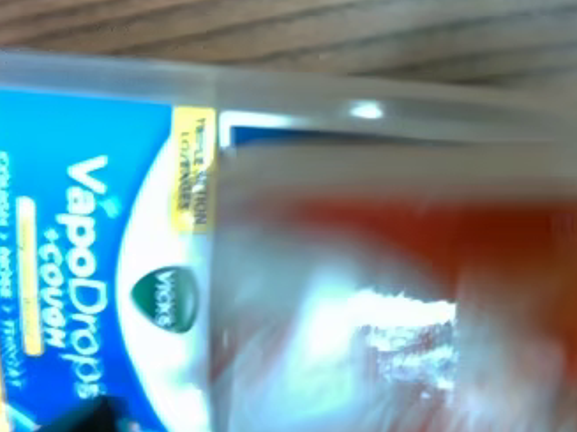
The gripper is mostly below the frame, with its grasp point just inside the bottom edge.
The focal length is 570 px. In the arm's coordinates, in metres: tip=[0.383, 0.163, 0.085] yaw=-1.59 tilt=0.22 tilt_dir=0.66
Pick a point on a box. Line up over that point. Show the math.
Box: pixel (78, 258)
Where the gripper would land: (411, 253)
Gap right in the image ≈ -0.090 m
Gap up in the image ≈ 0.006 m
Image right, in the arm's axes = (cos(yaw), sin(yaw)) = (cos(-1.59), sin(-1.59)) = (-0.019, -1.000)
Image up, in the arm's axes = (-sin(yaw), cos(yaw)) = (1.000, -0.019)
Move = gap right · image right + gap up · image up = -0.090 · (-0.019, -1.000) + 0.006 · (1.000, -0.019) = (0.008, 0.090) m
Goal = tip + move = (0.383, 0.163) + (0.008, 0.090) = (0.391, 0.253) m
Length of the move = √(0.008² + 0.090²) = 0.090 m
Lined up before the move (within 0.02 m)? 0.090 ≥ 0.02, so no
